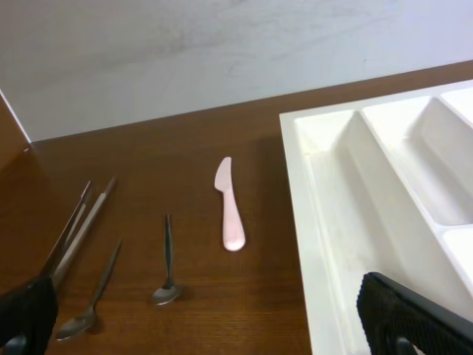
**Question:** If a finger tracing straight across the picture must touch the pale plastic knife near (x=234, y=238) before the large metal spoon near (x=78, y=324), does it start from the right or left?
**Answer:** right

**Question:** Which sits closer to the frame's left border: the pale plastic knife near (x=234, y=238) or the large metal spoon near (x=78, y=324)?
**Answer:** the large metal spoon

